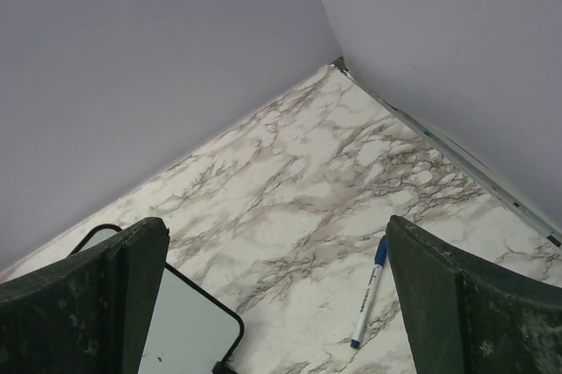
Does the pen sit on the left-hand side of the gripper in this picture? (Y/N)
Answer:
N
